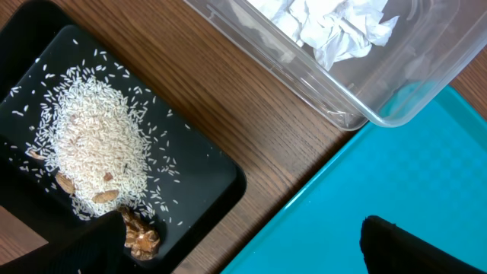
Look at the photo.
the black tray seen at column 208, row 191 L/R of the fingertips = left
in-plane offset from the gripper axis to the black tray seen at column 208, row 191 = 0.041 m left, 0.110 m down
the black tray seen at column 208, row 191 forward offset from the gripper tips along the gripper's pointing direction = 0.160 m
